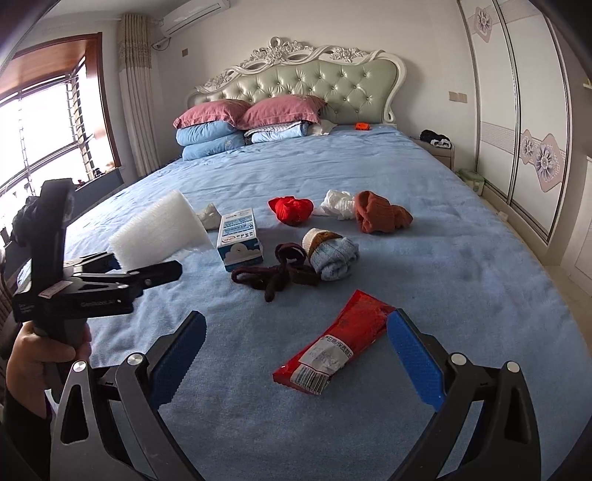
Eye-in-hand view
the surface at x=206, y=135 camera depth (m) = 1.522
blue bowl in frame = No.
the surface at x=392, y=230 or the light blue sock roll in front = light blue sock roll
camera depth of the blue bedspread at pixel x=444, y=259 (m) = 0.238
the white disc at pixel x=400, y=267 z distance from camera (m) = White disc not found.
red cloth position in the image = x=289, y=208
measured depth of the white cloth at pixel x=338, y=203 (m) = 0.335
